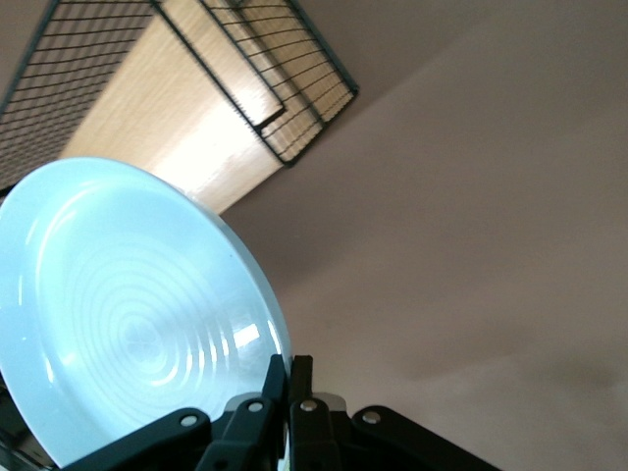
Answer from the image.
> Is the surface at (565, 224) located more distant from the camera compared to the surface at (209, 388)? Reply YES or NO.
YES
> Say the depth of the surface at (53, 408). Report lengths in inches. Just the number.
7.6
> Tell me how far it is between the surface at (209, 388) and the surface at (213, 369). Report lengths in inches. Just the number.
0.4
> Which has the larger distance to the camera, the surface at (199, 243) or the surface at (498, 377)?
surface at (498, 377)
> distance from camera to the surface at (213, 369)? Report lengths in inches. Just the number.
6.7
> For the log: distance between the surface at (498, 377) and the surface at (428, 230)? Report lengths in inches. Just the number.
11.6
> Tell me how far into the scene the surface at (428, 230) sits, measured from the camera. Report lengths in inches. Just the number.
20.0
